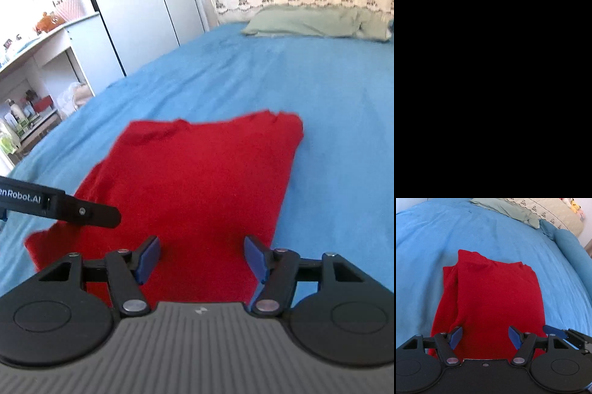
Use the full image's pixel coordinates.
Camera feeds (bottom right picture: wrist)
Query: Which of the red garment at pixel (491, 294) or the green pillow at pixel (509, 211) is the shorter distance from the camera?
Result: the red garment
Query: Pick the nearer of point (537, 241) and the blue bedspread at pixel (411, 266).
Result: the blue bedspread at pixel (411, 266)
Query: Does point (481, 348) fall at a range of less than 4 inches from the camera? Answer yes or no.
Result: no
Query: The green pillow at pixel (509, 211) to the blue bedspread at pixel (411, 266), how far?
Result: 36.0 inches
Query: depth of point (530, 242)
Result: 20.2 inches
